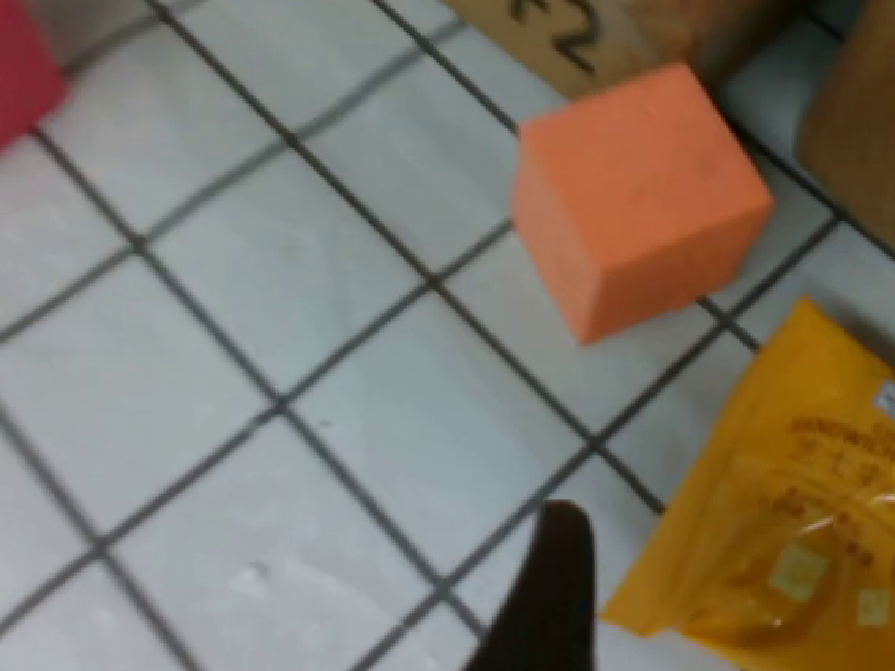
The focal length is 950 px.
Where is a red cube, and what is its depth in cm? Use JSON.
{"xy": [33, 87], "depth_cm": 19.7}
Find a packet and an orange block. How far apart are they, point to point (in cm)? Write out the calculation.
Packet: at (832, 537), depth ≈ 15.1 cm
Orange block: at (643, 202), depth ≈ 16.7 cm
Difference across the image ≈ 6.1 cm
Depth difference = 16.7 − 15.1 = 1.6 cm
Straight-line distance = √(difference across the image² + depth difference²) = √(6.1² + 1.6²) = 6.3 cm
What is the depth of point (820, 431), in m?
0.157
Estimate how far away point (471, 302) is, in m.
0.195
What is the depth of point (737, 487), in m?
0.159
